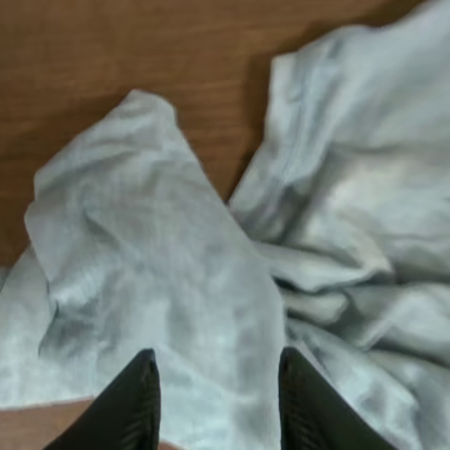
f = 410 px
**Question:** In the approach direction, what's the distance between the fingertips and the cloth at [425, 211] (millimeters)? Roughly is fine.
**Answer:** 105 mm ahead.

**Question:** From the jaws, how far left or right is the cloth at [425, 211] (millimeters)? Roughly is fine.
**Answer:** From here, 97 mm right.

